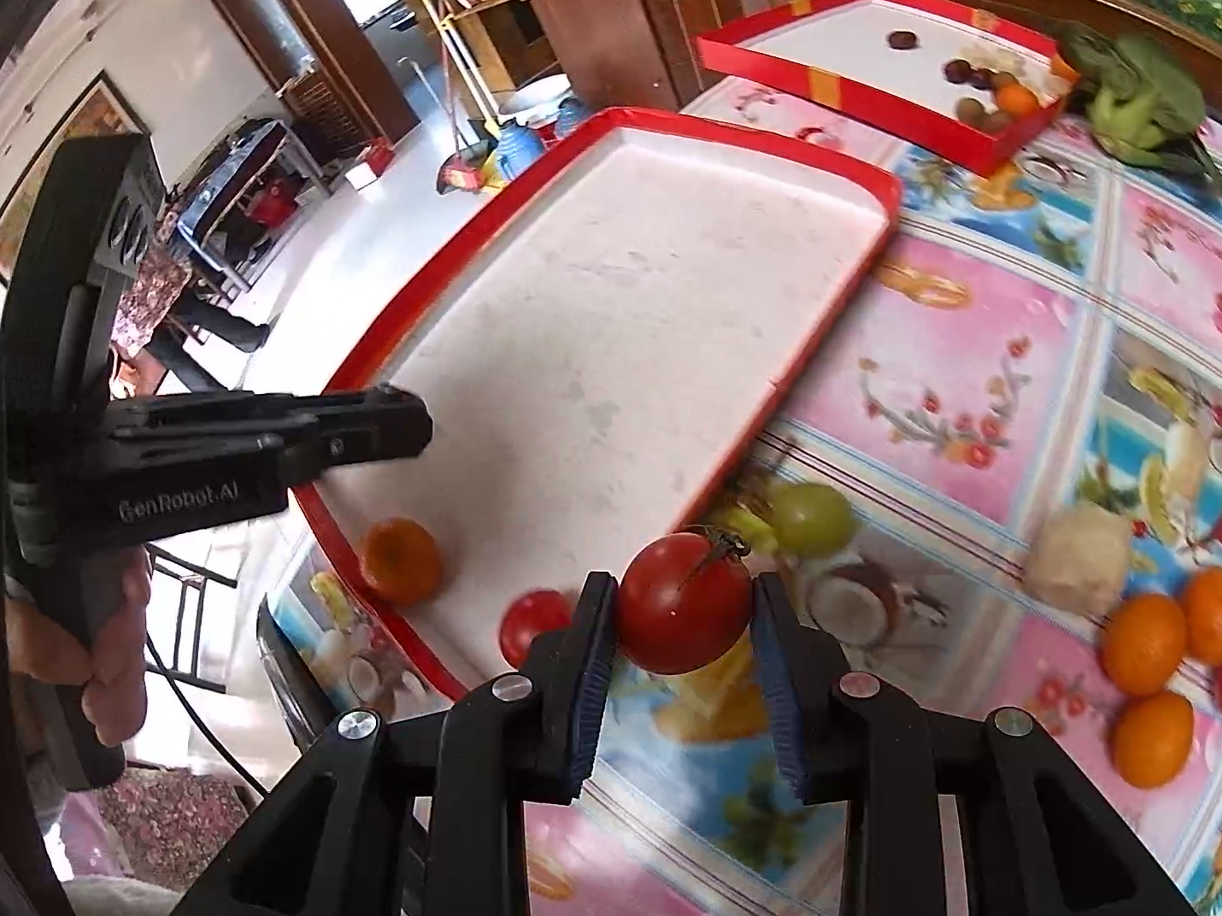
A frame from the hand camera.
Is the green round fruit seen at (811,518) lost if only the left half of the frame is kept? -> yes
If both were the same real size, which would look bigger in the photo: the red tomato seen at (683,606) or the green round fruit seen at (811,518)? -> the red tomato
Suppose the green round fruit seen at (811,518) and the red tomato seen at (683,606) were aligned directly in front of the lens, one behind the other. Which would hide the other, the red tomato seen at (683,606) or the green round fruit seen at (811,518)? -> the red tomato
